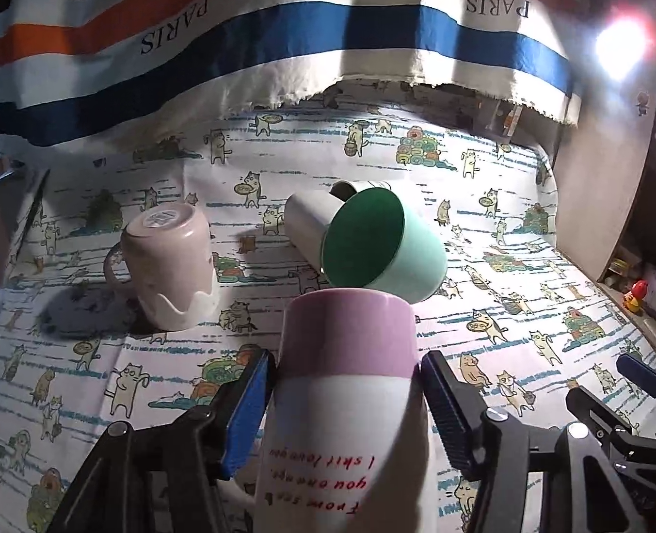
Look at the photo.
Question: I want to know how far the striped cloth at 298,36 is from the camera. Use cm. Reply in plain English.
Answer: Looking through the camera, the striped cloth at 298,36 is about 23.6 centimetres away.

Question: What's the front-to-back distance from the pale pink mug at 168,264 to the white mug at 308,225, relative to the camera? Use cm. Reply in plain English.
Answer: How much farther the white mug at 308,225 is than the pale pink mug at 168,264 from the camera: 10.4 centimetres.

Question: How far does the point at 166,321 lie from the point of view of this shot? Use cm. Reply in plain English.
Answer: The photo places the point at 166,321 at a depth of 23.3 centimetres.

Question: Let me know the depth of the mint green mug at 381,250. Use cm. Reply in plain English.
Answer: The mint green mug at 381,250 is at a depth of 27.3 centimetres.

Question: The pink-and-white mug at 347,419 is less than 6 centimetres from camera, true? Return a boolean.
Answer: false

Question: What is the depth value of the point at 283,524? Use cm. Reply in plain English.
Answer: Measured from the camera, the point at 283,524 is 6.3 centimetres away.

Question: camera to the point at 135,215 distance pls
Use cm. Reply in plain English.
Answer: By my estimate, the point at 135,215 is 37.9 centimetres from the camera.

